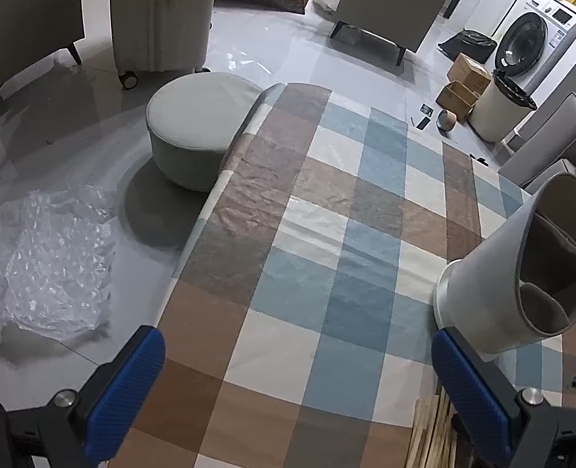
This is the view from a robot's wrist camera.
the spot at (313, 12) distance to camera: 147.4 centimeters
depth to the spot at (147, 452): 17.5 centimeters
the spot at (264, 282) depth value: 26.7 centimeters
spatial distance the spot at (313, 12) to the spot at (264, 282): 178.4 centimeters
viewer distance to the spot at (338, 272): 29.0 centimeters
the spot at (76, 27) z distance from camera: 70.5 centimeters
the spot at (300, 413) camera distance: 21.9 centimeters
